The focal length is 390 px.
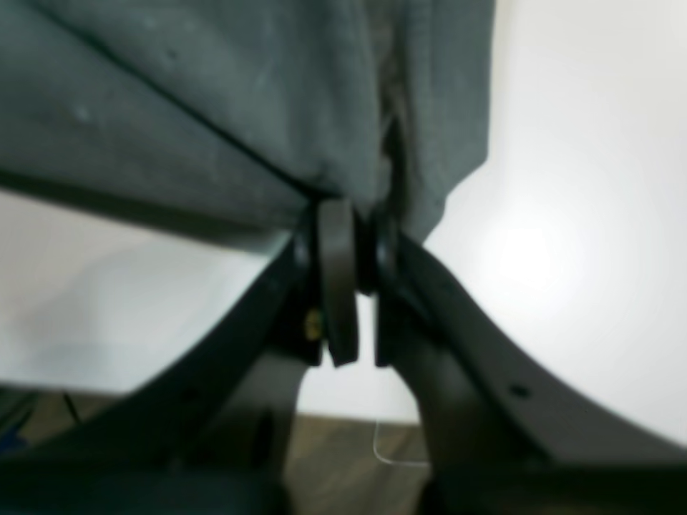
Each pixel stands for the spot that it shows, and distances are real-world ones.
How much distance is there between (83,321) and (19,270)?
0.087 feet

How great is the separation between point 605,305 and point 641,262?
0.077 feet

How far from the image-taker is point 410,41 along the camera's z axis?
118 mm

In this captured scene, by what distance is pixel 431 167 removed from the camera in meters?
0.130

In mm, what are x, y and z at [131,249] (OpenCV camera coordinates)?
(-74, -3, 140)

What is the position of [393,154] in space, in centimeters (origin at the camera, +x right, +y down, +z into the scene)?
(1.7, -3.4, 12.9)

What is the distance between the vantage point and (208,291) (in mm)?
149

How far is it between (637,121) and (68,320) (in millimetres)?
226

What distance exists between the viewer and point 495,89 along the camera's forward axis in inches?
5.33

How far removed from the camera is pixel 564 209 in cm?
15.2

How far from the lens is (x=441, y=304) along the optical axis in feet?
0.253

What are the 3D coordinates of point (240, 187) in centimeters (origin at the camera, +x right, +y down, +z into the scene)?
(-3.4, -2.3, 13.2)

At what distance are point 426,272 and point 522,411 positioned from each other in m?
0.040

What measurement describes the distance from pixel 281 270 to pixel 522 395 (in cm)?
5.7

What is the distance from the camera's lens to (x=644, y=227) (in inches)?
6.21

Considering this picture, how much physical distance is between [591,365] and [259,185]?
0.164 metres

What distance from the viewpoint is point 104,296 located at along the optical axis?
14.5 cm

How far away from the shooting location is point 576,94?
0.140 m
